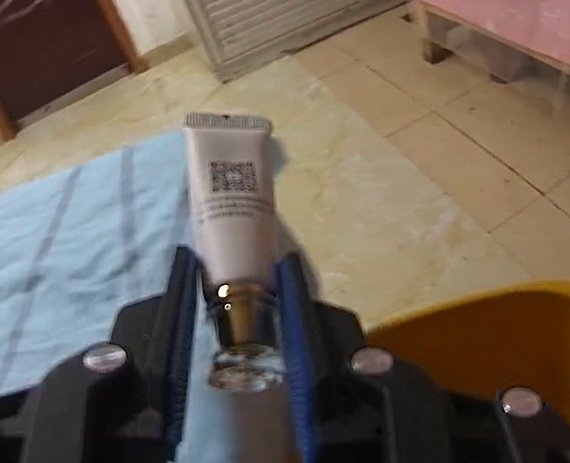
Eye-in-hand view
Which of these two is further from the camera: the spot at pixel [29, 314], the spot at pixel [413, 103]?
A. the spot at pixel [29, 314]
B. the spot at pixel [413, 103]

B. the spot at pixel [413, 103]

What depth does the camera see the spot at pixel [363, 285] at?
A. 1.0 feet
B. 3.7 feet
C. 1.9 feet

B. 3.7 feet

Camera distance of the spot at pixel [130, 131]?
A. 4.2 feet
B. 1.8 feet
C. 6.6 feet
D. 2.7 feet

C. 6.6 feet

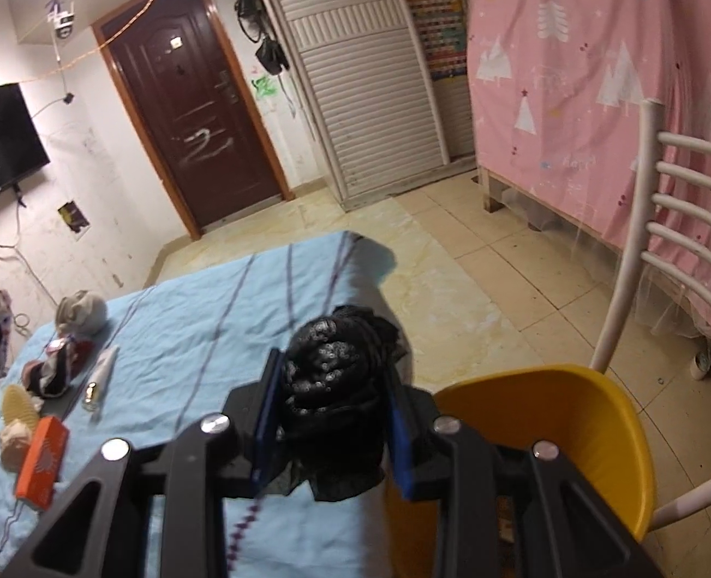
Which of these two is further from the camera: the spot at pixel [155, 425], the spot at pixel [310, 528]?
A. the spot at pixel [310, 528]
B. the spot at pixel [155, 425]

B. the spot at pixel [155, 425]

What depth does the camera see the spot at pixel [512, 51] at?
A. 1.7 feet
B. 3.2 feet

B. 3.2 feet

Camera distance of the spot at pixel [252, 292]?
A. 0.1 feet
B. 1.0 feet
C. 0.2 feet
D. 0.5 feet

B. 1.0 feet

